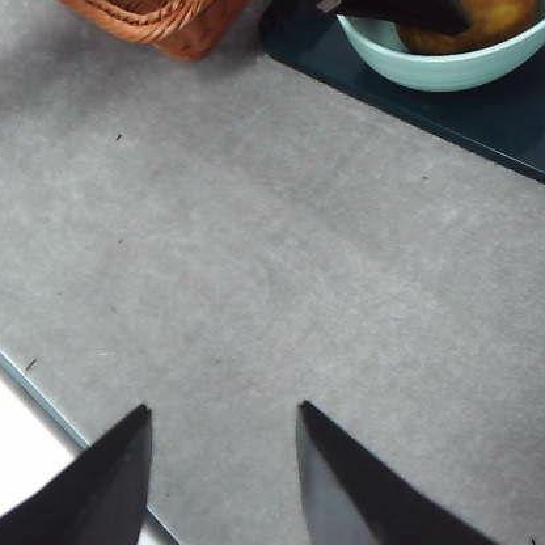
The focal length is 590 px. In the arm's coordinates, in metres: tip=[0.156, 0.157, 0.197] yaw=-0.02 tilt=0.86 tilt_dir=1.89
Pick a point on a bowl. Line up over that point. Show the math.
Bowl: at (470, 74)
Spot straight below the gripper: (354, 495)
Error right in the image ≈ 0.077 m
Error up in the image ≈ 0.185 m
Image right, in the arm's axes = (cos(yaw), sin(yaw)) = (cos(-0.02), sin(-0.02)) = (1.000, -0.020)
Image up, in the arm's axes = (-sin(yaw), cos(yaw)) = (0.020, 1.000)
Move = error right × image right + error up × image up = 0.077 × (1.000, -0.020) + 0.185 × (0.020, 1.000) = (0.081, 0.183) m
Goal = tip + move = (0.156, 0.157) + (0.081, 0.183) = (0.237, 0.340) m
Distance to move = √(0.081² + 0.183²) = 0.200 m
Already lined up (within 0.02 m)? 0.200 ≥ 0.02, so no
